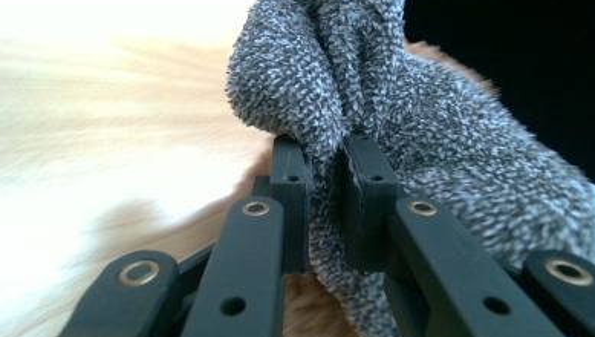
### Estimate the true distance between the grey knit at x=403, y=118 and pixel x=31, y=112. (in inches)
Approximately 6.3 inches.

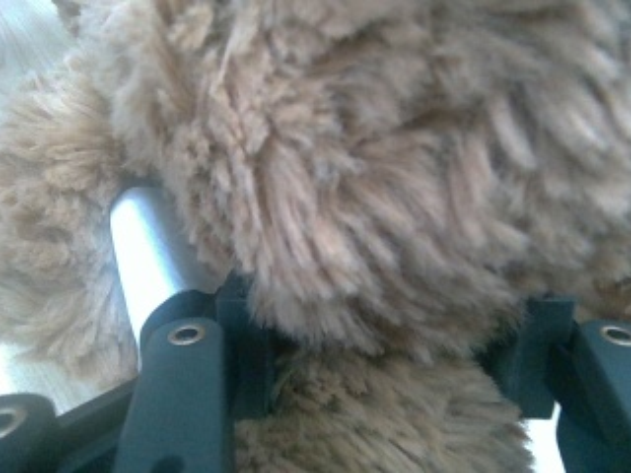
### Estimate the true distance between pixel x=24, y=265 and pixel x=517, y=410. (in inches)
Approximately 4.8 inches.

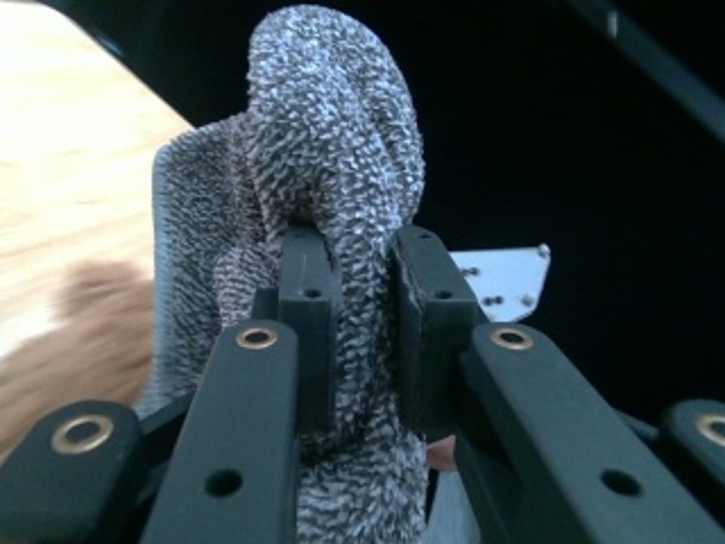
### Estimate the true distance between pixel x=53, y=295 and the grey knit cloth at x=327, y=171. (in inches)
Approximately 10.5 inches.

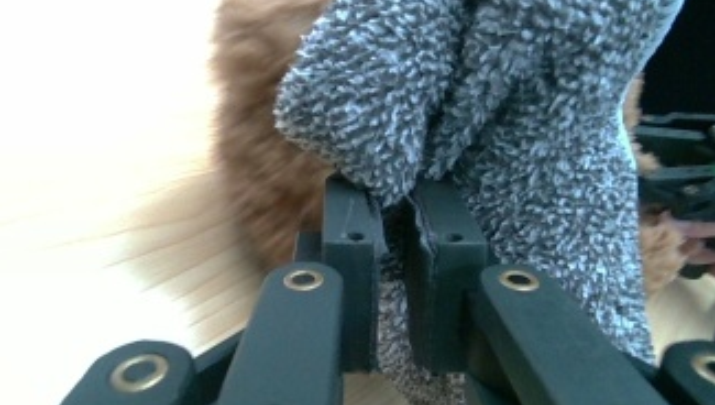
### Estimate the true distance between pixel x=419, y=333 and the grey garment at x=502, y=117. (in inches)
Approximately 1.9 inches.

